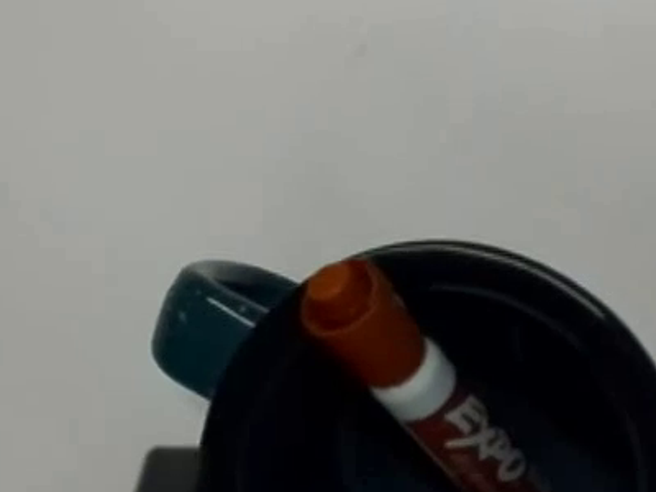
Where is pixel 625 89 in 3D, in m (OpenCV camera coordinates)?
(0.078, -0.041, 0.325)

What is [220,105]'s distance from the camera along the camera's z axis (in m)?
0.356

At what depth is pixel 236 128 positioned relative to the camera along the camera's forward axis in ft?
1.162

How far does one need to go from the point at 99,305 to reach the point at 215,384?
0.102 meters

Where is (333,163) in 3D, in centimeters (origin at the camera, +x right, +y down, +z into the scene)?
(0.1, -2.3, 34.6)

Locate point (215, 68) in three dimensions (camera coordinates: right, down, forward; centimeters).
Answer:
(-3.3, -5.1, 35.7)

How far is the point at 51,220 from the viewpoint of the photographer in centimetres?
37.0

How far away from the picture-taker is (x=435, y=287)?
24.9 cm

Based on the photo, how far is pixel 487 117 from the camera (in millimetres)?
335

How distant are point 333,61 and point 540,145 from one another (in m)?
0.063

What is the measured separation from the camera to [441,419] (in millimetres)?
252

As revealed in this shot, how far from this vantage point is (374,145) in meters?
0.343

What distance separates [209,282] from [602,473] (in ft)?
0.332

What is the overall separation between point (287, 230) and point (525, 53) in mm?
82

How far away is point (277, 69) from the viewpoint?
13.84 inches

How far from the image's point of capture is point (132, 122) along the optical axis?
36.3 centimetres

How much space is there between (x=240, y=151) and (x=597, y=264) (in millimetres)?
107

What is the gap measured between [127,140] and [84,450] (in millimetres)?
95
